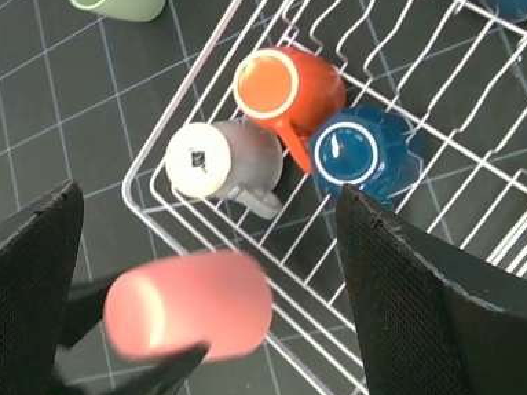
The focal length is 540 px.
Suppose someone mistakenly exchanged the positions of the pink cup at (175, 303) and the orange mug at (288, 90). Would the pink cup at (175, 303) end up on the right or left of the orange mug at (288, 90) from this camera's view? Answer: Right.
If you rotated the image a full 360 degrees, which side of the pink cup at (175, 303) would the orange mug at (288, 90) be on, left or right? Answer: Right.
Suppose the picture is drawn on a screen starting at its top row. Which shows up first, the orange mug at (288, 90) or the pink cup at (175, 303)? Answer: The orange mug.
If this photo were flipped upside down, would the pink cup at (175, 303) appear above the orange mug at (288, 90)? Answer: Yes.
